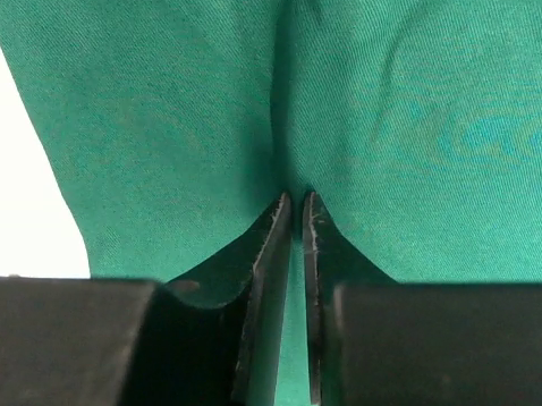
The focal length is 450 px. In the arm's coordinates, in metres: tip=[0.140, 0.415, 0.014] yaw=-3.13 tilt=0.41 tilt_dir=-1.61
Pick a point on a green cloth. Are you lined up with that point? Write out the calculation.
Green cloth: pixel (440, 50)
Where the gripper would land: (296, 202)
Offset right in the picture ≈ 0.041 m
Offset up in the picture ≈ 0.053 m
Picture right, in the arm's axes = (cos(yaw), sin(yaw)) = (cos(-3.13), sin(-3.13)) = (-1.000, -0.012)
Picture up, in the arm's axes = (-sin(yaw), cos(yaw)) = (0.012, -1.000)
Move = offset right × picture right + offset up × picture up = 0.041 × (-1.000, -0.012) + 0.053 × (0.012, -1.000) = (-0.040, -0.053) m
Goal = tip + move = (0.140, 0.415) + (-0.040, -0.053) = (0.100, 0.362) m
Distance to move = √((-0.040)² + (-0.053)²) = 0.066 m
Lined up (within 0.02 m)? 0.066 ≥ 0.02, so no
